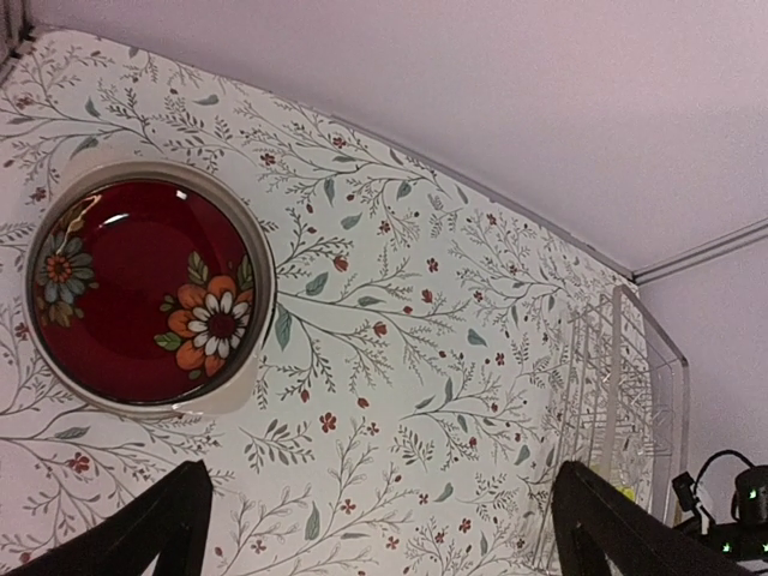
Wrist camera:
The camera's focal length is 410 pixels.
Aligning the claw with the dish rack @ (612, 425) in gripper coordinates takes 25.8 cm right and 22.3 cm down.
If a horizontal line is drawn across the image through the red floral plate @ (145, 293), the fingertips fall below it.
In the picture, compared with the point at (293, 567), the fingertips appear higher.
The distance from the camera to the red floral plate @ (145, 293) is 24.8 cm.
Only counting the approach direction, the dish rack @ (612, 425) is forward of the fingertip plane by 22.0 cm.
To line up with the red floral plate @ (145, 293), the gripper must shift left.
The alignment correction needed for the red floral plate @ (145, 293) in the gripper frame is 16.1 cm left and 2.7 cm down.
